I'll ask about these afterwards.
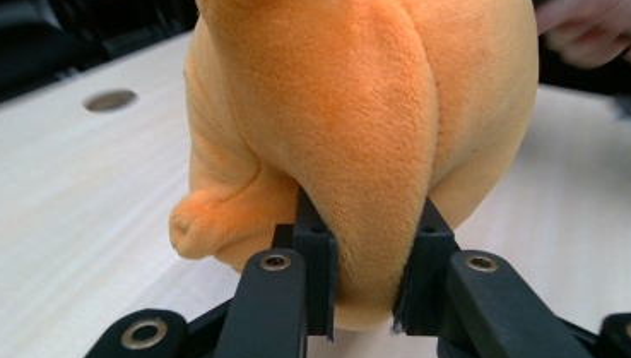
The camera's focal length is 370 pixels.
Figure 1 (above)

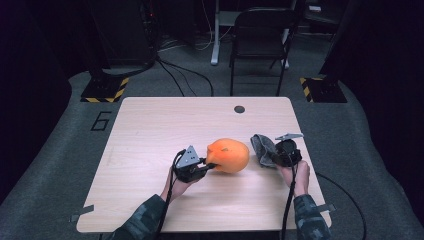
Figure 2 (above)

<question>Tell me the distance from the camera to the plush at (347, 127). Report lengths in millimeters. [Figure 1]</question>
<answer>73 millimeters</answer>
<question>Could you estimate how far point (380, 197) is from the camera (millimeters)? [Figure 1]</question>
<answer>76 millimeters</answer>
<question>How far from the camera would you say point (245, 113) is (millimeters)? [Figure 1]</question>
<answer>82 millimeters</answer>
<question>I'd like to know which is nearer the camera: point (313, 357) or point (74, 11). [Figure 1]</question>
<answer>point (313, 357)</answer>
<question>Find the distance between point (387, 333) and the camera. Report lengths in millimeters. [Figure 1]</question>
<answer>184 millimeters</answer>
